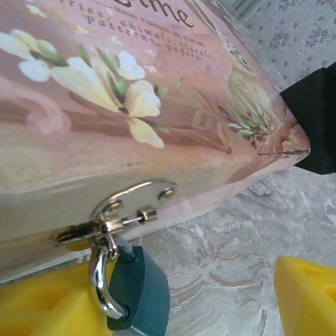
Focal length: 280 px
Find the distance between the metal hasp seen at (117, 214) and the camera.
It's roughly 7 centimetres from the lens.

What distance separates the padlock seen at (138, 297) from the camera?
I'd estimate 8 centimetres.

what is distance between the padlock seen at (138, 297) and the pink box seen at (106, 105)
Looks like 5 centimetres.

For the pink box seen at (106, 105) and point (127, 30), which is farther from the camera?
It's point (127, 30).

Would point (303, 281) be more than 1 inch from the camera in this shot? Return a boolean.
True

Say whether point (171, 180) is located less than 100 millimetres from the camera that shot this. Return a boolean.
True

